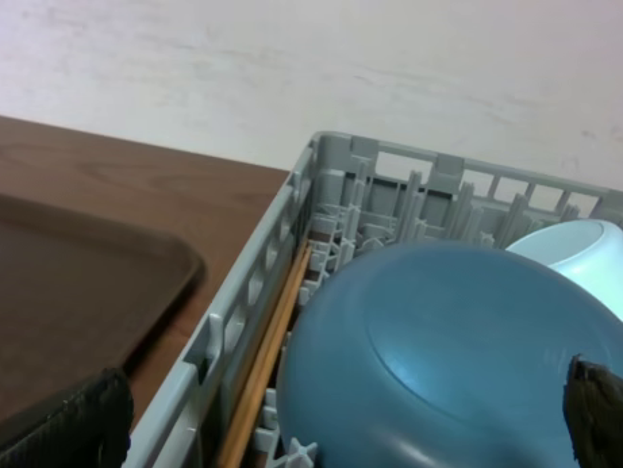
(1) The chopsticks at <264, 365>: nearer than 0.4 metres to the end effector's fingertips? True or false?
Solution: True
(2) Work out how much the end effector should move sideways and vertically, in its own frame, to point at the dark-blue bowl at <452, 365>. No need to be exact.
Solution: 0.05 metres to the right / 0.05 metres down
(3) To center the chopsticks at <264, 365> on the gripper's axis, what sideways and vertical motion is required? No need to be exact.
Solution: 0.05 metres to the left / 0.12 metres down
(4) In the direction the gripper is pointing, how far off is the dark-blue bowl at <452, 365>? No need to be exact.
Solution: 0.08 metres
